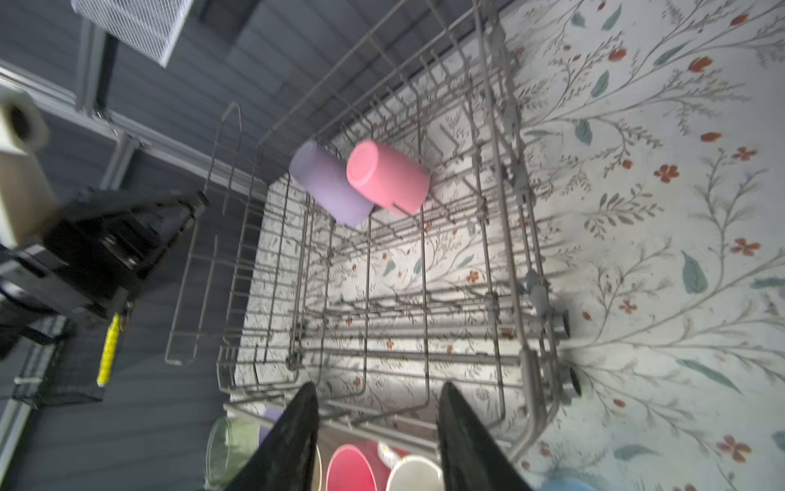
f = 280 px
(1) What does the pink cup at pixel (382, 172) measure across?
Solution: 6.9 cm
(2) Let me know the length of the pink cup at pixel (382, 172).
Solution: 11.7 cm
